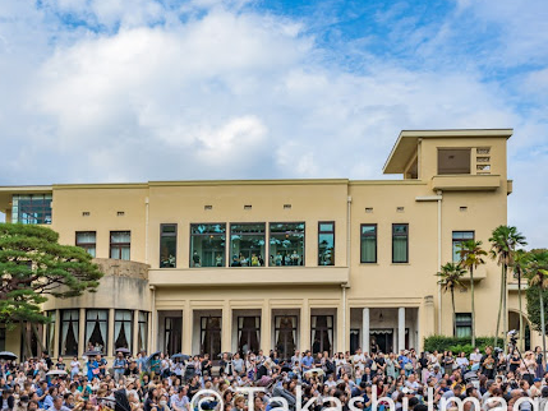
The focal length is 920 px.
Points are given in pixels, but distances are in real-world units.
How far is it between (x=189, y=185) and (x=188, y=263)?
4013mm

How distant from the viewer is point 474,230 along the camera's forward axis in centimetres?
4627

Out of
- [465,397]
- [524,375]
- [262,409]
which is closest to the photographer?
[262,409]

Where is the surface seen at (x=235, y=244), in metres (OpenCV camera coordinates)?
(-1.95, 1.98, 46.71)

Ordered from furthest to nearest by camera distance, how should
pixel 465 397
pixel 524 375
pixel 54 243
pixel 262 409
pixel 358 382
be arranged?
1. pixel 54 243
2. pixel 358 382
3. pixel 524 375
4. pixel 465 397
5. pixel 262 409

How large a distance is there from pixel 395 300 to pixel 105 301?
14.2m

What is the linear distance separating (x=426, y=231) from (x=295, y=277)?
6.93 m

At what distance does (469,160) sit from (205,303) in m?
15.8

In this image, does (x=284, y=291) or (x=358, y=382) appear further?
(x=284, y=291)

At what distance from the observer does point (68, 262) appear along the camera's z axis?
135 ft

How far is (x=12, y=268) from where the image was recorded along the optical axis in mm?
38892

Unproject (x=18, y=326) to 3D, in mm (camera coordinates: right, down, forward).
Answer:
(-12501, 5917, 44371)

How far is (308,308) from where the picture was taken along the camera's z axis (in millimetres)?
46092

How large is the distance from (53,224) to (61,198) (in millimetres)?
1456

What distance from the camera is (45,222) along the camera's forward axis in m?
50.3

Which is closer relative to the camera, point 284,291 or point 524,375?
point 524,375

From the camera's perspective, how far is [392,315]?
155ft

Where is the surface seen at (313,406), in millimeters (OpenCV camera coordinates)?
(808, 4125, 18947)

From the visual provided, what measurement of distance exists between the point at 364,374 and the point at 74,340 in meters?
16.5

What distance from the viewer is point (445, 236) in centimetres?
4625

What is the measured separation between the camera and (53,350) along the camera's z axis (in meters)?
43.5

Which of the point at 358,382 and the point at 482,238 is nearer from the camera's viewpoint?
the point at 358,382

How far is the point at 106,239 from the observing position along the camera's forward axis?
1884 inches
